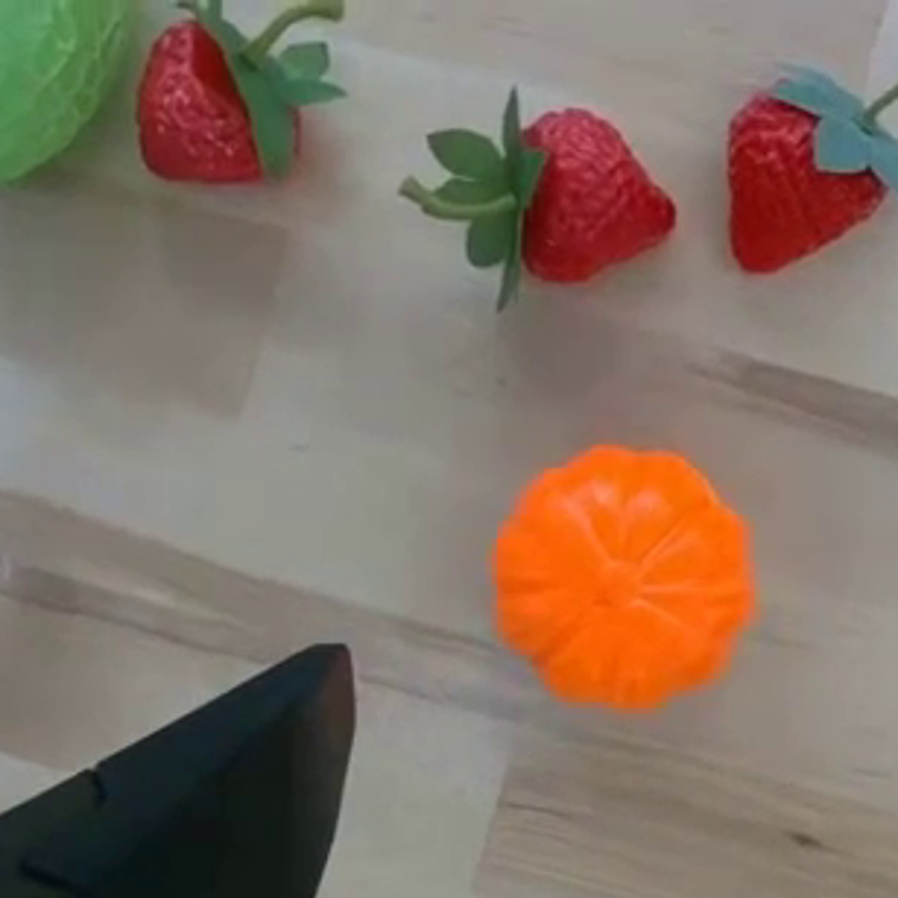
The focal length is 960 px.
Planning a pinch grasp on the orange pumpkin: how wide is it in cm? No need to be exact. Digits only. 5
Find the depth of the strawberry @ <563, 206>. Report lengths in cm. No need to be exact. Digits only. 18
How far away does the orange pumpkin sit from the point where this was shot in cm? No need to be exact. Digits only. 17
